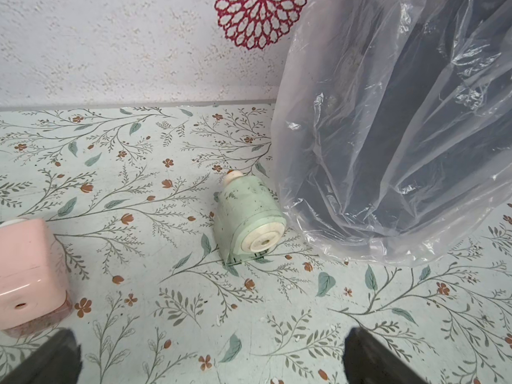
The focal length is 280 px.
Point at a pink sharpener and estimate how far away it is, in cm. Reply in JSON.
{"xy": [20, 293], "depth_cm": 21.2}
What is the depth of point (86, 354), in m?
0.254
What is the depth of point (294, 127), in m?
0.291
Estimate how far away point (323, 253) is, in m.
0.335
